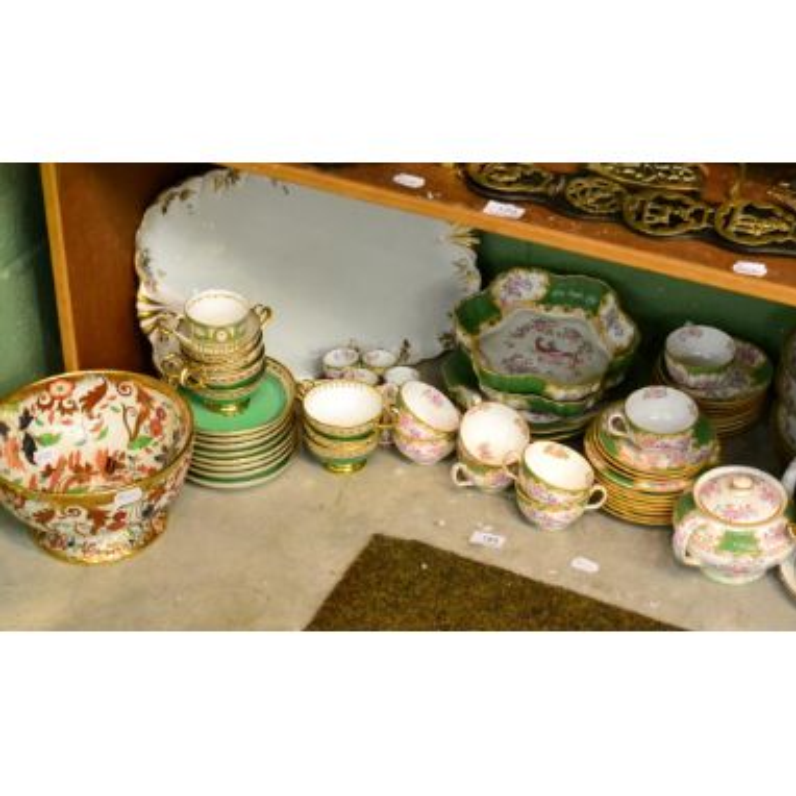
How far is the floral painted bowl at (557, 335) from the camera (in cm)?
282.4
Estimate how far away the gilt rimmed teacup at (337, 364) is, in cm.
284.6
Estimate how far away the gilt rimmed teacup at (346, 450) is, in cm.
265.2
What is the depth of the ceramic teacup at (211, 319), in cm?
262.7
